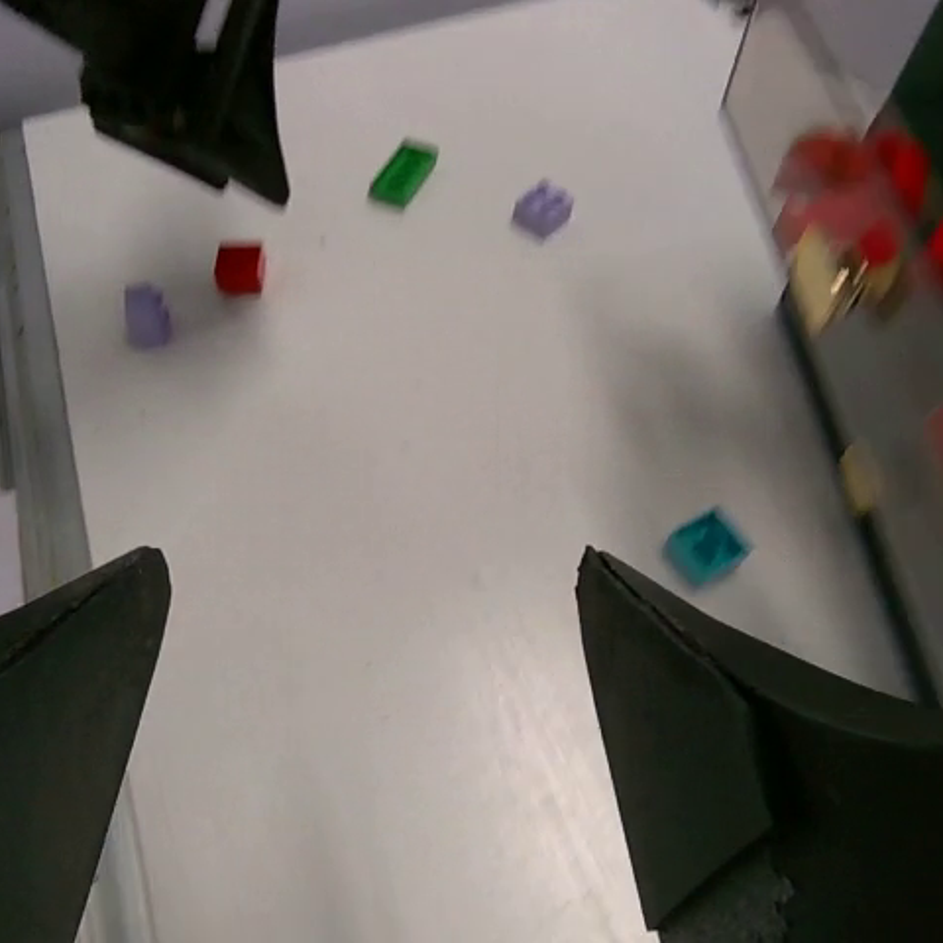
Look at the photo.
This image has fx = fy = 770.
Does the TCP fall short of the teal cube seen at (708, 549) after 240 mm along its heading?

No

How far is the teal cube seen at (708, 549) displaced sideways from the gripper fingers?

Right: 176 mm

